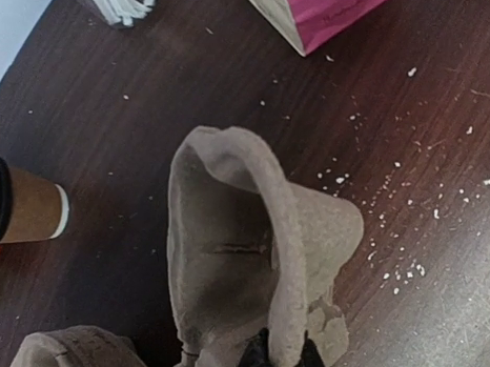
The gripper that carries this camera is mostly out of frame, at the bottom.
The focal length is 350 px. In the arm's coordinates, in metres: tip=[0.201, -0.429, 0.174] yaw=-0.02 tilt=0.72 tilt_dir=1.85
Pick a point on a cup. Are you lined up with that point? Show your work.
Cup: pixel (9, 205)
Going straight down, the gripper lands at: (340, 294)
Error right in the picture ≈ -0.268 m
Error up in the picture ≈ 0.060 m
Picture right, in the arm's axes = (cos(yaw), sin(yaw)) = (cos(-0.02), sin(-0.02)) = (1.000, -0.020)
Picture up, in the arm's axes = (-sin(yaw), cos(yaw)) = (0.020, 1.000)
Move = error right * picture right + error up * picture up = -0.268 * (1.000, -0.020) + 0.060 * (0.020, 1.000) = (-0.267, 0.065) m
Goal = tip + move = (0.201, -0.429) + (-0.267, 0.065) = (-0.066, -0.364) m
Distance to move = sqrt((-0.267)^2 + 0.065^2) = 0.275 m
Lined up (within 0.02 m)? 0.275 >= 0.02, so no
